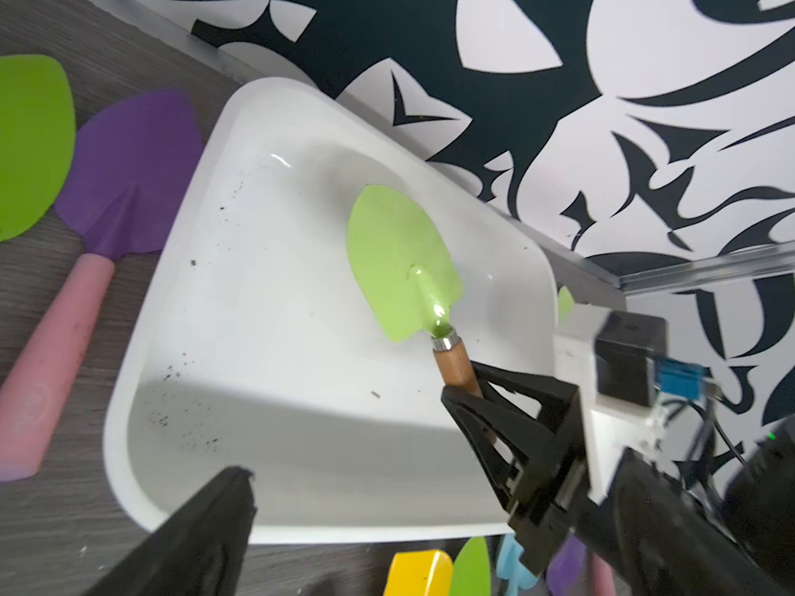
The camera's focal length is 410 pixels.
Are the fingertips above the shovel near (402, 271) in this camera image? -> No.
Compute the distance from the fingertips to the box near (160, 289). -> 6.4in.
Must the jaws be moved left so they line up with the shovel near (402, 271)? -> Yes.
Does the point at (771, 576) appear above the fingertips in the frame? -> No.
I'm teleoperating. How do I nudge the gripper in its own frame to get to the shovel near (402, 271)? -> Left by 0.5in, down by 1.1in and forward by 6.2in.
